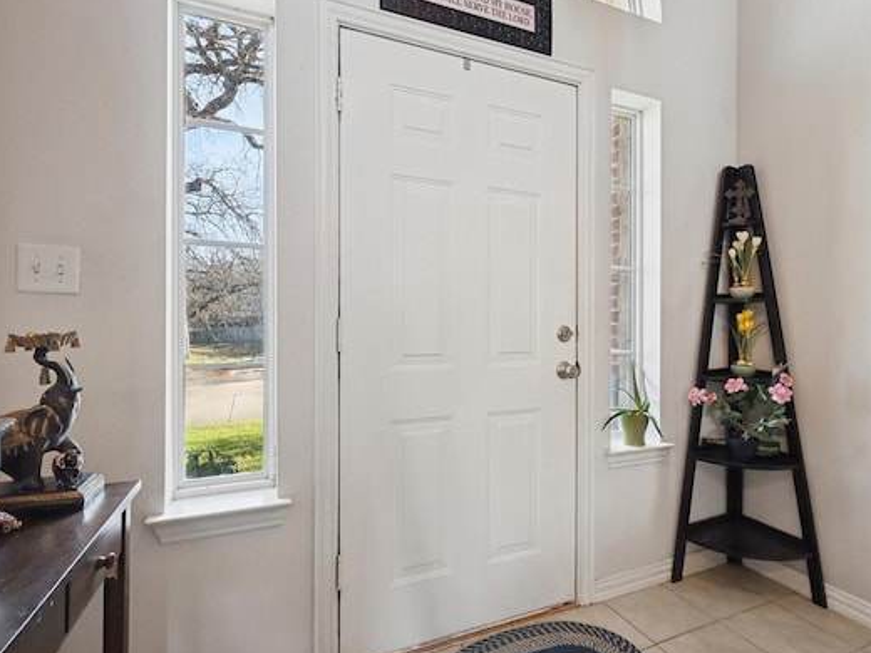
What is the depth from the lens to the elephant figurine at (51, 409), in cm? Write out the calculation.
Opposite edges: (37, 334), (37, 488)
Actual span parallel to the image plane ≈ 29.3 cm
Span in the image = 488 − 334 = 154 px
Focal length ≈ 510 px
Depth = focal length × actual span ÷ span in the image = 510 × 29.3 ÷ 154 = 97.0 cm
